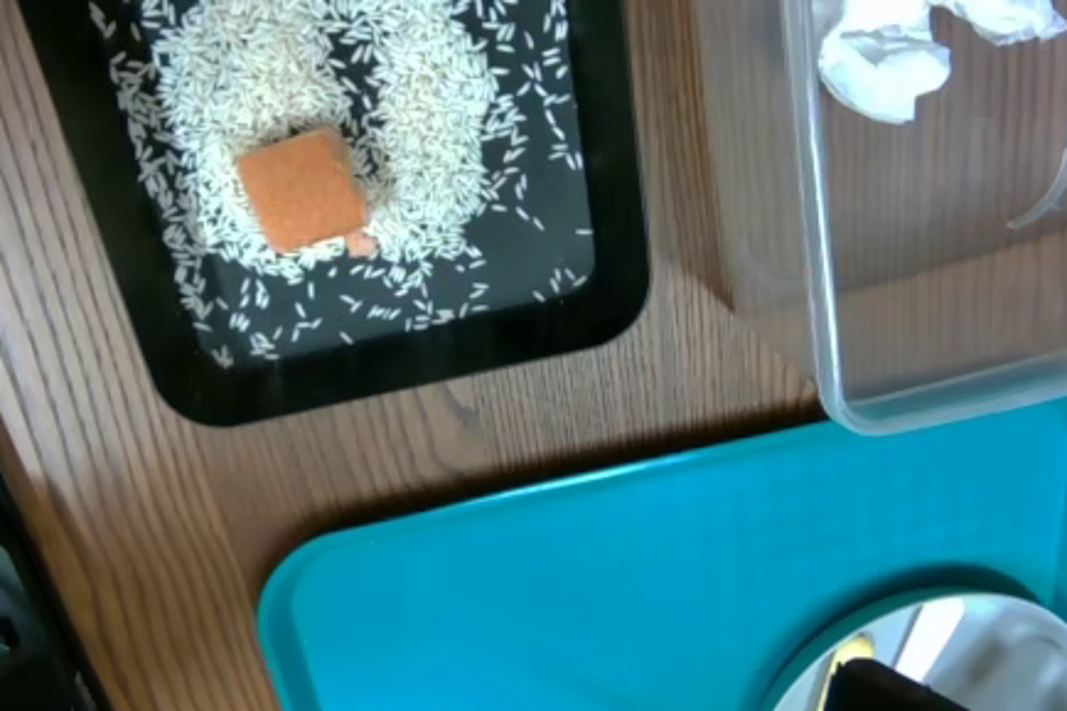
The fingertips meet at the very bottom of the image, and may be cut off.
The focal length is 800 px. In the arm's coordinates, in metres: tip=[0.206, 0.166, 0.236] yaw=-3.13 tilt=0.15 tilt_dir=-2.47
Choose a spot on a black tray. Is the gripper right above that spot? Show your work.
Black tray: at (251, 392)
Going straight down, the gripper lands at: (375, 275)
Gap right in the picture ≈ -0.052 m
Gap up in the picture ≈ -0.045 m
Picture right, in the arm's axes = (cos(yaw), sin(yaw)) = (cos(-3.13), sin(-3.13)) = (-1.000, -0.012)
Picture up, in the arm's axes = (-sin(yaw), cos(yaw)) = (0.012, -1.000)
Move = gap right × picture right + gap up × picture up = -0.052 × (-1.000, -0.012) + (-0.045) × (0.012, -1.000) = (0.051, 0.046) m
New position = tip + move = (0.206, 0.166) + (0.051, 0.046) = (0.257, 0.212) m
Length of the move = √(0.051² + 0.046²) = 0.069 m
Lined up (within 0.02 m)? 0.069 ≥ 0.02, so no
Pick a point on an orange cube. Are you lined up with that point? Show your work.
Orange cube: at (301, 183)
Going straight down, the gripper lands at: (375, 275)
Gap right in the picture ≈ -0.027 m
Gap up in the picture ≈ 0.038 m
Picture right, in the arm's axes = (cos(yaw), sin(yaw)) = (cos(-3.13), sin(-3.13)) = (-1.000, -0.012)
Picture up, in the arm's axes = (-sin(yaw), cos(yaw)) = (0.012, -1.000)
Move = gap right × picture right + gap up × picture up = -0.027 × (-1.000, -0.012) + 0.038 × (0.012, -1.000) = (0.027, -0.038) m
New position = tip + move = (0.206, 0.166) + (0.027, -0.038) = (0.233, 0.128) m
Length of the move = √(0.027² + (-0.038)²) = 0.047 m
Lined up (within 0.02 m)? 0.047 ≥ 0.02, so no
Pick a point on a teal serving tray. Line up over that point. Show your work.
Teal serving tray: at (534, 638)
Going straight down, the gripper lands at: (375, 275)
Gap right in the picture ≈ 0.074 m
Gap up in the picture ≈ -0.181 m
Picture right, in the arm's axes = (cos(yaw), sin(yaw)) = (cos(-3.13), sin(-3.13)) = (-1.000, -0.012)
Picture up, in the arm's axes = (-sin(yaw), cos(yaw)) = (0.012, -1.000)
Move = gap right × picture right + gap up × picture up = 0.074 × (-1.000, -0.012) + (-0.181) × (0.012, -1.000) = (-0.076, 0.180) m
New position = tip + move = (0.206, 0.166) + (-0.076, 0.180) = (0.130, 0.346) m
Length of the move = √((-0.076)² + 0.180²) = 0.195 m
Lined up before the move (within 0.02 m)? 0.195 ≥ 0.02, so no
